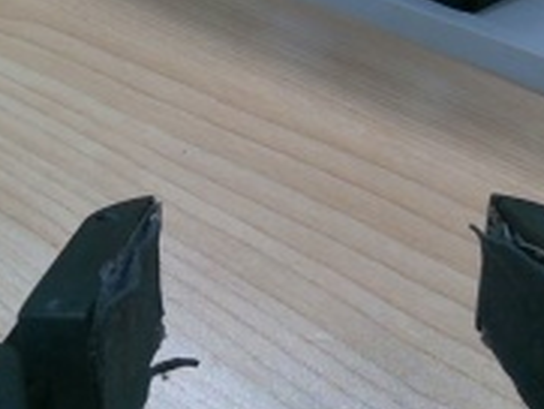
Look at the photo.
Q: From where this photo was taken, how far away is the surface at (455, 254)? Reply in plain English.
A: The surface at (455, 254) sits about 17.2 centimetres away.
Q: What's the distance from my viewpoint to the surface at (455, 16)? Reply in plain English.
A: Close to 22.3 centimetres.
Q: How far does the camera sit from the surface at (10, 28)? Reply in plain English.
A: Roughly 25.7 centimetres.
